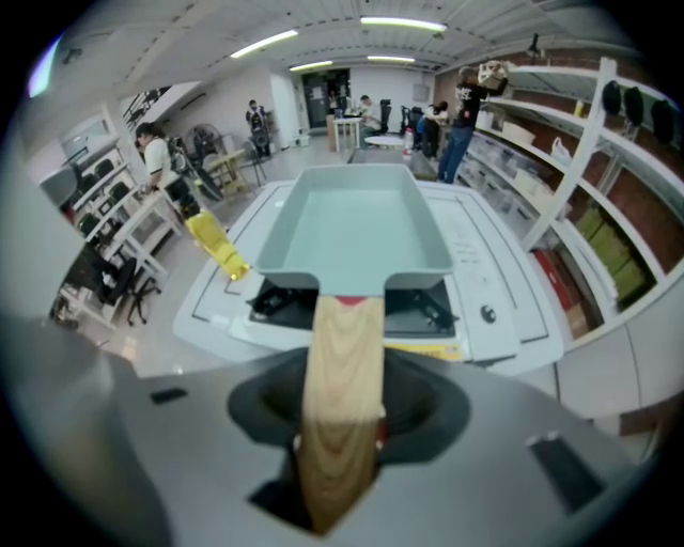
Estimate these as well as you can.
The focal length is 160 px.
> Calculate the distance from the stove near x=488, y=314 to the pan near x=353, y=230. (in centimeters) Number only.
17.8
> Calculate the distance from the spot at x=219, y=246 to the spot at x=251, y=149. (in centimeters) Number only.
312.2
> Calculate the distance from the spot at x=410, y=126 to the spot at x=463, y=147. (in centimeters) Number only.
323.4
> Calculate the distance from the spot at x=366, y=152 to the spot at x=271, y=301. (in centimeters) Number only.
151.0
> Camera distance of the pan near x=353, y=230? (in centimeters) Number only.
15.9
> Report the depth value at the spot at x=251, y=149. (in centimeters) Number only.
213.2
